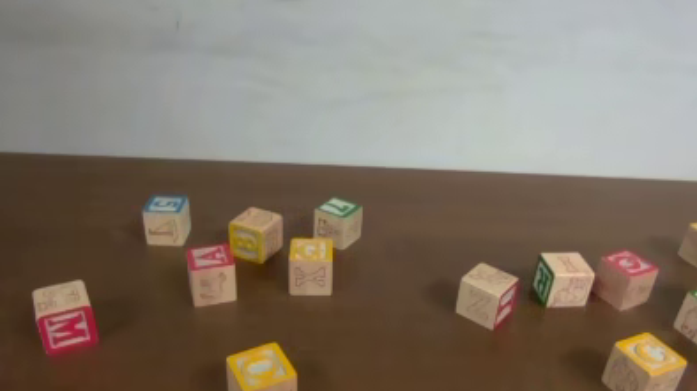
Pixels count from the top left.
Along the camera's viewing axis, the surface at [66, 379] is 0.34 m out.
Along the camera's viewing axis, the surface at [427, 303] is 0.42 m out.
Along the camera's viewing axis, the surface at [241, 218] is 0.46 m out.
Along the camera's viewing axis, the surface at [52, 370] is 0.34 m out.
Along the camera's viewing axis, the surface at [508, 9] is 0.57 m out.
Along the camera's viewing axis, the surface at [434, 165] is 0.64 m out.
